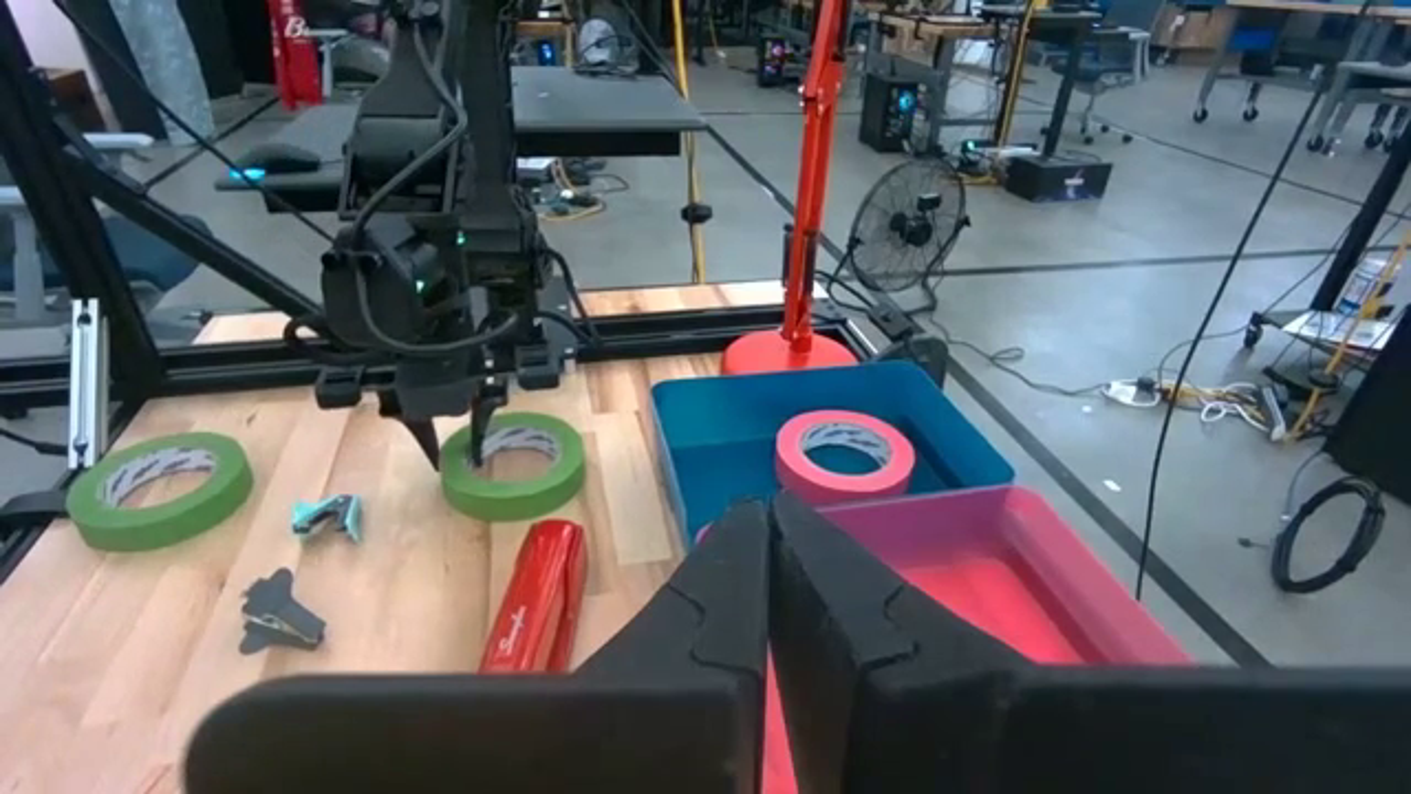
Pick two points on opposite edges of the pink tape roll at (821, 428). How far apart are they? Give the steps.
Actual span ≈ 11.7 cm
Edge pixels: (777, 457), (913, 457)
Span in the image = 913 - 777 = 136 px
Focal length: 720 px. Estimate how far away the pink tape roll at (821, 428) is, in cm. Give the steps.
Depth = focal length * actual span / span in the image = 720 * 11.7 / 136 = 61.9 cm
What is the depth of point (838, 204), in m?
3.83
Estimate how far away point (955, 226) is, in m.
2.76
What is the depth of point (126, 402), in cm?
67.9
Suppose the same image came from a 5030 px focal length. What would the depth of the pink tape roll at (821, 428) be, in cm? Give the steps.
Depth = focal length * actual span / span in the image = 5030 * 11.7 / 136 = 432.7 cm
